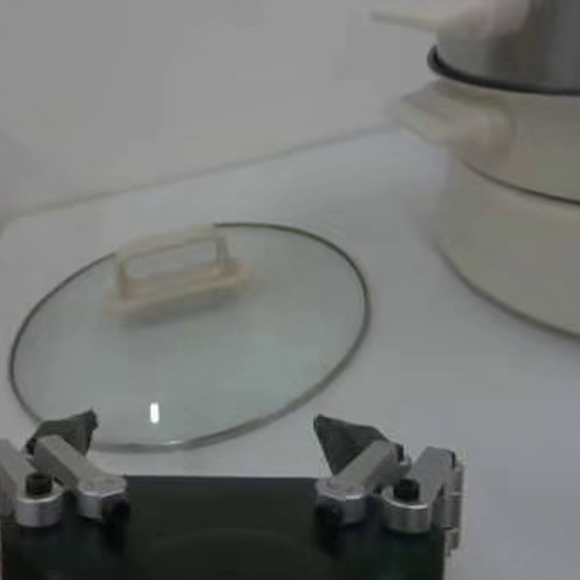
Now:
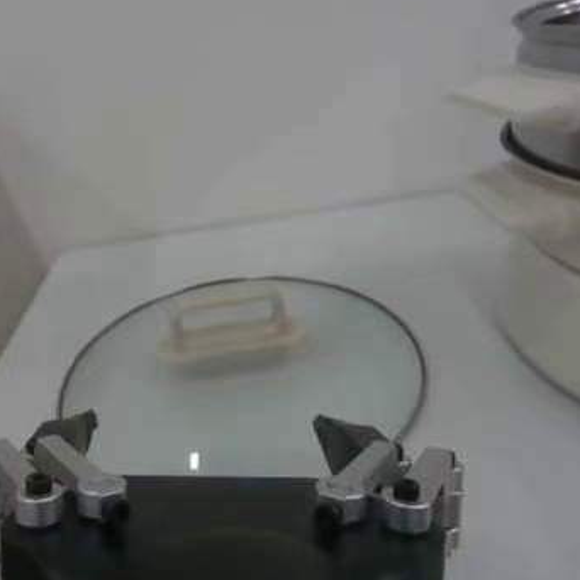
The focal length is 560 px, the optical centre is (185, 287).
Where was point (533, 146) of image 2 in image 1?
[453, 61]
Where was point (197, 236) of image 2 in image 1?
[146, 192]
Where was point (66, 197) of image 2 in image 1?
[10, 162]
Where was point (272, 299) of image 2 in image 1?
[215, 241]
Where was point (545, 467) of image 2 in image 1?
[481, 377]
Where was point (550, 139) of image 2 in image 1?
[468, 52]
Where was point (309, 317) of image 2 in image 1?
[257, 260]
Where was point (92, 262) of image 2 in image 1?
[41, 226]
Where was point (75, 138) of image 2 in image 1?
[12, 99]
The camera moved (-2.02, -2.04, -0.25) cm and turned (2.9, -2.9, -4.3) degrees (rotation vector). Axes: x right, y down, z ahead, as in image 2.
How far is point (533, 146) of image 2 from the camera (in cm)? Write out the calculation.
In image 1: (453, 61)
Lens distortion: small
With the camera's turn undone = (453, 61) rotated by (-2.9, 2.9, 4.3) degrees = (499, 110)
Disparity in y = 110 − 146 = -36 px
Pixels from centre = 110 − 287 = -177 px
Depth = (focal length × move down − pixels from centre × move ahead) / disparity = (560 × (-2.04) − (-177) × (-0.25)) / (-36) = (-1142.4 − 44.25) / (-36) = -1186.65 / (-36) = 33.0 cm
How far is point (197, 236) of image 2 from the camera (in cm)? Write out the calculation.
In image 1: (146, 192)
Lens distortion: small
With the camera's turn undone = (146, 192) rotated by (-2.9, 2.9, 4.3) degrees = (181, 220)
Disparity in x = 181 − 197 = -16 px
Pixels from centre = 181 − 185 = -4 px
Depth = (focal length × move right − pixels from centre × move ahead) / disparity = (560 × (-2.02) − (-4) × (-0.25)) / (-16) = (-1131.2 − 1) / (-16) = -1132.2 / (-16) = 70.8 cm
